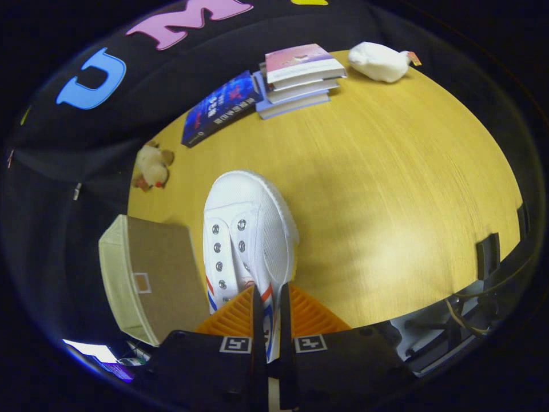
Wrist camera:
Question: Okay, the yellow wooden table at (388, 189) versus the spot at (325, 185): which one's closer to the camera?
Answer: yellow wooden table at (388, 189)

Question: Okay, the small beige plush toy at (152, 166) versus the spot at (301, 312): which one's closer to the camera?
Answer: spot at (301, 312)

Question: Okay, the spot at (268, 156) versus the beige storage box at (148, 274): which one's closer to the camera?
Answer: beige storage box at (148, 274)

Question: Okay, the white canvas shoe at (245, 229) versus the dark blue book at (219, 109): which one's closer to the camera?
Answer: white canvas shoe

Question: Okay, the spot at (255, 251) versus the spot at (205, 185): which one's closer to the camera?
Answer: spot at (255, 251)

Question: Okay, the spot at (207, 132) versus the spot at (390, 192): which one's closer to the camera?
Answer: spot at (390, 192)

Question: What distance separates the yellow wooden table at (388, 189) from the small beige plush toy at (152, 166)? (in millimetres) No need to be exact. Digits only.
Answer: 585

